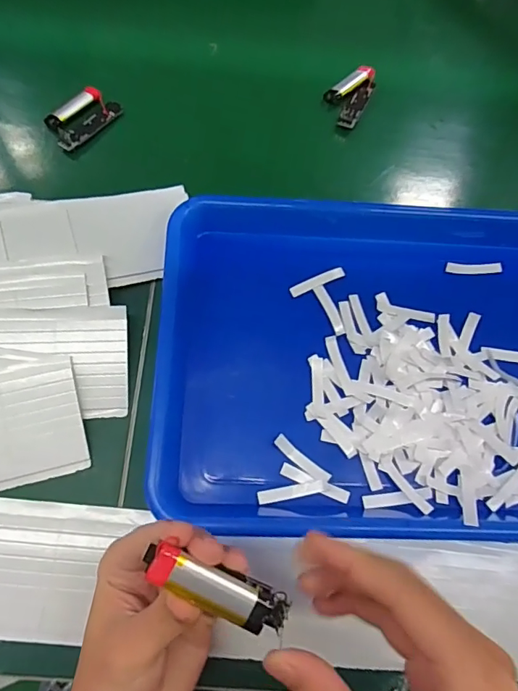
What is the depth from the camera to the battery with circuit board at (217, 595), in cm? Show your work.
Edges: (143, 557), (287, 619)
Physical size across the line of sight ~ 6.8 cm
Apparent size = sqrt((287 - 143)**2 + (619 - 557)**2) = 157 px
Focal length ~ 480 px
Depth = focal length * physical size / apparent size = 480 * 6.8 / 157 = 20.8 cm
